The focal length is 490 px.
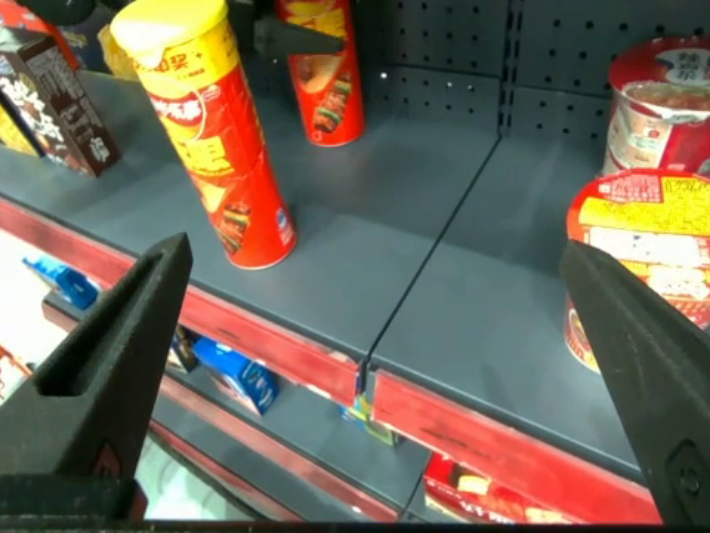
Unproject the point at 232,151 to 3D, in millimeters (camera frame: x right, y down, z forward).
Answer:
(-83, -78, 333)

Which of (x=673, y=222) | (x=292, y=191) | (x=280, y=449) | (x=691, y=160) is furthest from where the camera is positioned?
(x=280, y=449)

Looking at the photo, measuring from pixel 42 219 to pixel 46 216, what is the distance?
19 millimetres

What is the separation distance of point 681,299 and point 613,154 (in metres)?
0.203

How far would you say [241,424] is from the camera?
792 millimetres

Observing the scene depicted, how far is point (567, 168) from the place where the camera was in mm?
452

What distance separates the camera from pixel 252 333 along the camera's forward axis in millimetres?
397

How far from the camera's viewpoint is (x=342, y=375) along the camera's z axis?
0.364 metres

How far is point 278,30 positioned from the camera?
37.6 centimetres

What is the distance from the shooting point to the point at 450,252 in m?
0.406

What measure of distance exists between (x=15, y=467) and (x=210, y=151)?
11.35 inches

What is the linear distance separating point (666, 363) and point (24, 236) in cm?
65.3

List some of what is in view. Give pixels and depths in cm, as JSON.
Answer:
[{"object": "held chips can", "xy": [324, 74], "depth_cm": 46.4}]

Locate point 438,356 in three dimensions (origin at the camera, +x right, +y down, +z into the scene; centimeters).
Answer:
(5.9, 6.3, 34.4)

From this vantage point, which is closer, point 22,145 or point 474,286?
point 474,286

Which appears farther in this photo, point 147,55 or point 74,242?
point 74,242

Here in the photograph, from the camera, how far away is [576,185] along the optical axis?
0.435 meters

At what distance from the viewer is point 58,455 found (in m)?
0.065
